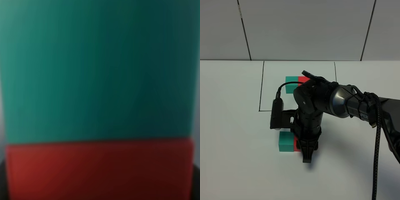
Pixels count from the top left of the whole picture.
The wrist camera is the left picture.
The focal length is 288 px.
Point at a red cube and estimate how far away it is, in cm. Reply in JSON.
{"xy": [99, 174], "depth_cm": 8.4}
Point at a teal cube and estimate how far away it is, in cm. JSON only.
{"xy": [96, 41], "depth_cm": 7.7}
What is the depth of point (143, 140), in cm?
8.3
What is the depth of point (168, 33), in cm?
7.6
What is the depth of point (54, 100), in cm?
8.1
